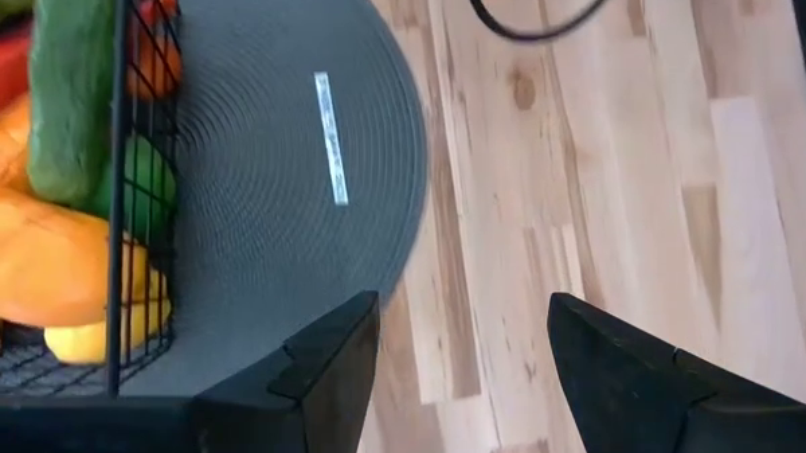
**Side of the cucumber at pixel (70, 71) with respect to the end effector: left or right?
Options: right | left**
left

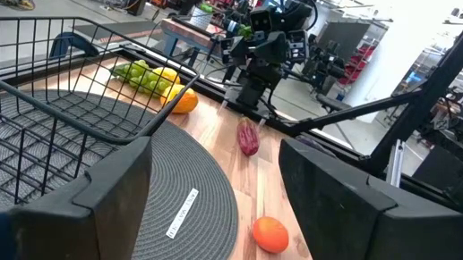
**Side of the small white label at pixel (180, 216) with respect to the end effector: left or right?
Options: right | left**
left

